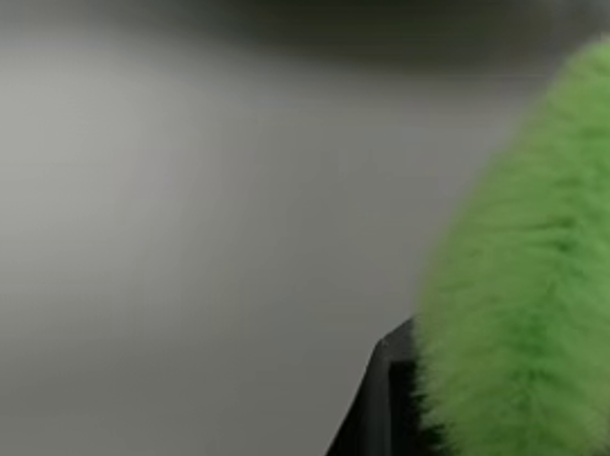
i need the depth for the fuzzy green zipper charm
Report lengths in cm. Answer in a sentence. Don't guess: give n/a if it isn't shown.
The photo places the fuzzy green zipper charm at a depth of 6.6 cm.
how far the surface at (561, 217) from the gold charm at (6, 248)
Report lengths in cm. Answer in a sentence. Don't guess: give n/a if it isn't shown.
n/a
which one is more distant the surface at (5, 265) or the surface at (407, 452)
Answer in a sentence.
Between the surface at (407, 452) and the surface at (5, 265), the one that lies farther from the camera is the surface at (5, 265).
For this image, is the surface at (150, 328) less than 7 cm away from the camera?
no
